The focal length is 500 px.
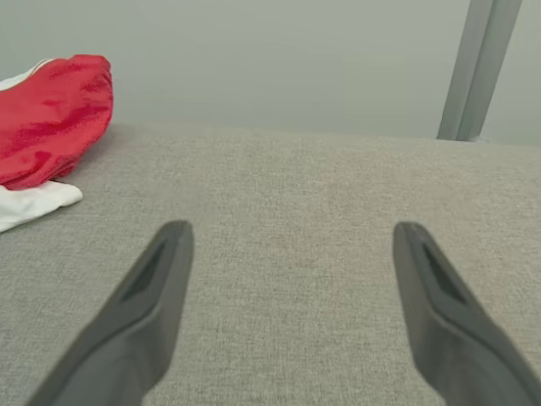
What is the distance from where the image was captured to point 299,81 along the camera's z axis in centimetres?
67.7

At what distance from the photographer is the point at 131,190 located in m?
0.33

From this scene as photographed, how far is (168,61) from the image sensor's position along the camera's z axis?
66.5 cm

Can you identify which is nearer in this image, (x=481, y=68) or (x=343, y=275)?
(x=343, y=275)

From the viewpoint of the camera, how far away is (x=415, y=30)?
2.118ft

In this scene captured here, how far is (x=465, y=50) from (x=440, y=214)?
1.365 ft

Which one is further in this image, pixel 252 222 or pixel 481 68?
pixel 481 68

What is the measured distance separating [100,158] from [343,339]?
0.23 meters

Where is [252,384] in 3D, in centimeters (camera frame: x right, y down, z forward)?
(-0.8, 7.7, 21.2)

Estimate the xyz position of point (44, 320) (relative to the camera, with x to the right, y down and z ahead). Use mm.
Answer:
(-105, 55, 231)

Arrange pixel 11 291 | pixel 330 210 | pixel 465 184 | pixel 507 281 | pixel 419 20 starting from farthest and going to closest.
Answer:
pixel 419 20
pixel 465 184
pixel 330 210
pixel 507 281
pixel 11 291

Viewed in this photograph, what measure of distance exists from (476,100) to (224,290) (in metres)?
0.57

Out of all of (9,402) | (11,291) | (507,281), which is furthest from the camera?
(507,281)

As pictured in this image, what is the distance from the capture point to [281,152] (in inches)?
15.58

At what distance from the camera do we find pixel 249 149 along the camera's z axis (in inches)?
15.63

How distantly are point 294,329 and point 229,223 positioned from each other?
8.9 centimetres

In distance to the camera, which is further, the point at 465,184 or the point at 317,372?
the point at 465,184

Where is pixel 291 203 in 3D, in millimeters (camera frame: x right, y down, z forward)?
(14, 0, 328)

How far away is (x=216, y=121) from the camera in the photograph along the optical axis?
70.3 cm

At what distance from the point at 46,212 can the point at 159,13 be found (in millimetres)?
422

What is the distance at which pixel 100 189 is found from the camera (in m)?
0.32

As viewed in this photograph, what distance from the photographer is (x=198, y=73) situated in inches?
26.51

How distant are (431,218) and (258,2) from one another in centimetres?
41.9
